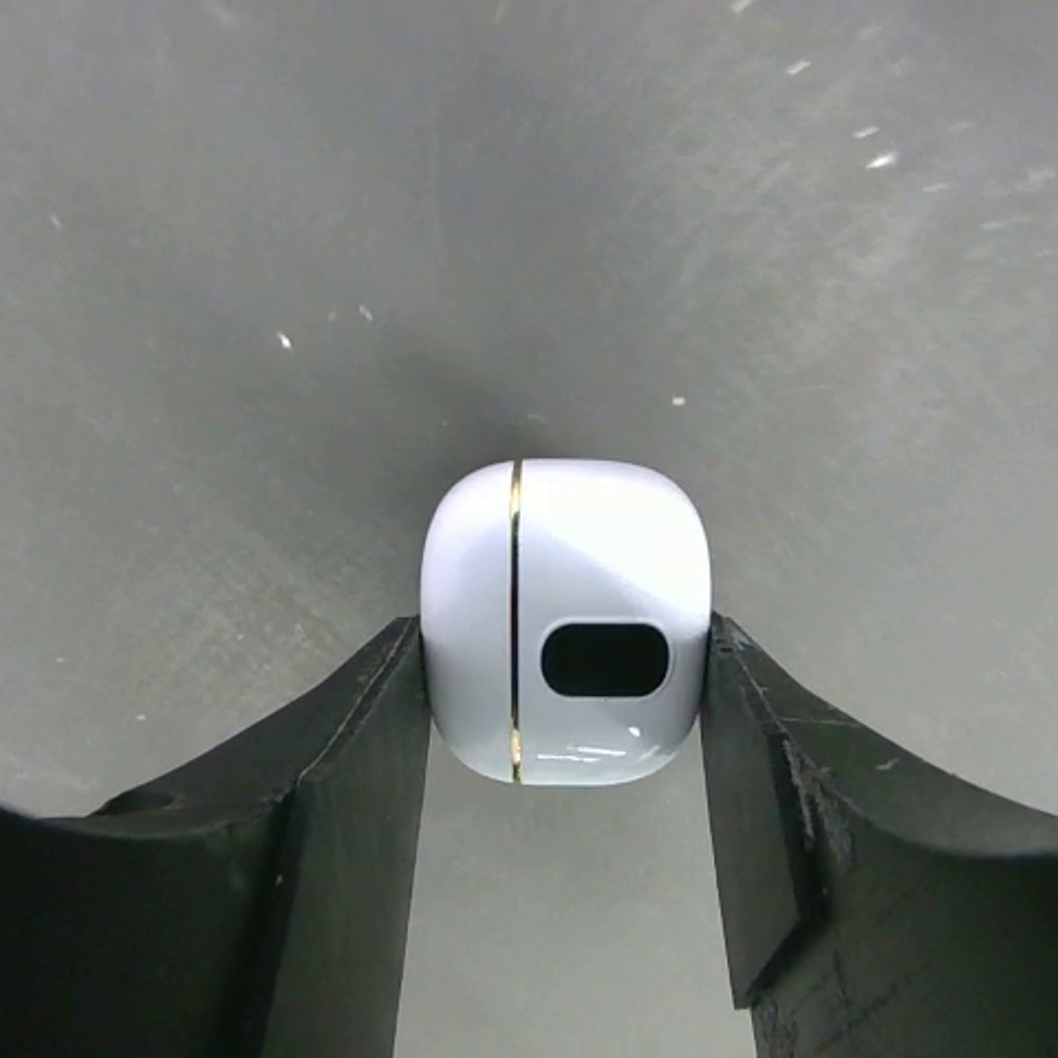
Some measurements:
> Can you tell whether the white charging case is broader than 10 cm?
No.
> Estimate the camera's range to the white charging case.
12.3 cm.
